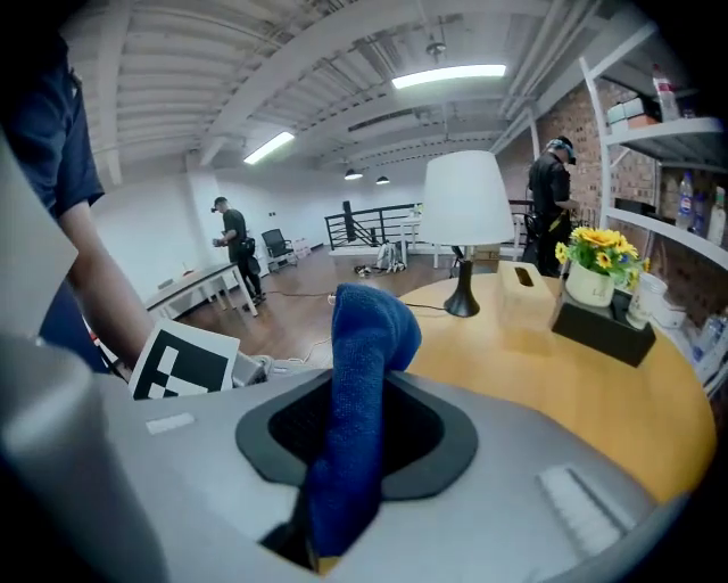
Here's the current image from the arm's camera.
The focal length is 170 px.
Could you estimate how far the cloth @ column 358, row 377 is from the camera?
Roughly 7.9 cm from the viewpoint.
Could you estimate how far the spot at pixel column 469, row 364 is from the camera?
Roughly 27.7 cm from the viewpoint.
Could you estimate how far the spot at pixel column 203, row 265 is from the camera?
Roughly 266.2 cm from the viewpoint.
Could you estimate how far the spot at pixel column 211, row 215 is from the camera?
Roughly 269.1 cm from the viewpoint.
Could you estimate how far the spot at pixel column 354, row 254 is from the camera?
Roughly 370.0 cm from the viewpoint.
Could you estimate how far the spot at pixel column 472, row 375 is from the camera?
Roughly 25.6 cm from the viewpoint.
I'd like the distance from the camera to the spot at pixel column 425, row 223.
It's 33.8 cm away.
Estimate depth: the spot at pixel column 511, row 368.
Approximately 24.0 cm.
